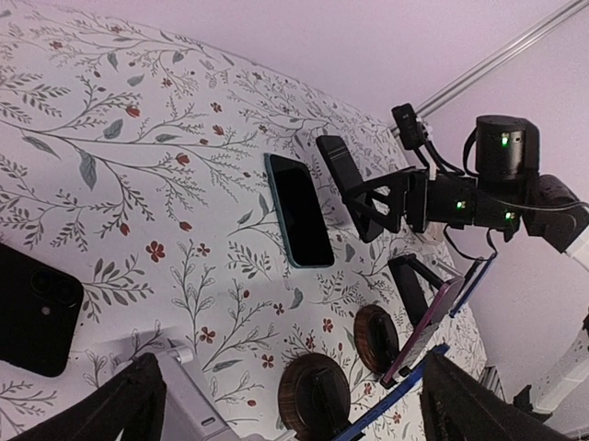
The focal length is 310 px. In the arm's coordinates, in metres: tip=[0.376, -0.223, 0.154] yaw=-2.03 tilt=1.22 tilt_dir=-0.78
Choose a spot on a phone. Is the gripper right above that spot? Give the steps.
Phone: at (307, 245)
Spot straight below the gripper: (152, 387)
Offset right in the image ≈ 0.142 m
Offset up in the image ≈ 0.174 m
Image right, in the arm's axes = (cos(yaw), sin(yaw)) = (cos(-2.03), sin(-2.03)) = (-0.443, -0.896)
Image up, in the arm's axes = (-sin(yaw), cos(yaw)) = (0.896, -0.443)
Move = offset right * image right + offset up * image up = 0.142 * (-0.443, -0.896) + 0.174 * (0.896, -0.443) = (0.093, -0.204) m
New position = tip + move = (0.376, -0.223) + (0.093, -0.204) = (0.469, -0.427) m
Length of the move = sqrt(0.093^2 + (-0.204)^2) = 0.224 m
Lined up (within 0.02 m)? 0.224 >= 0.02, so no
